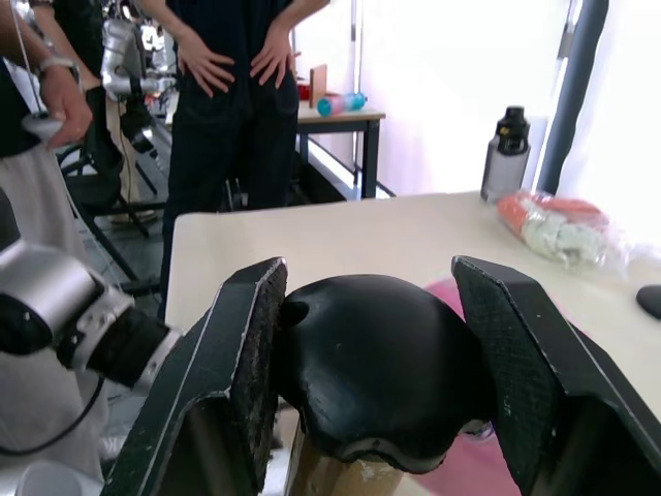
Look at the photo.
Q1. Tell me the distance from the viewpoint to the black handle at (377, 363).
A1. It's 69 mm away.

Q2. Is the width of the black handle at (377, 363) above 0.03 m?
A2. Yes.

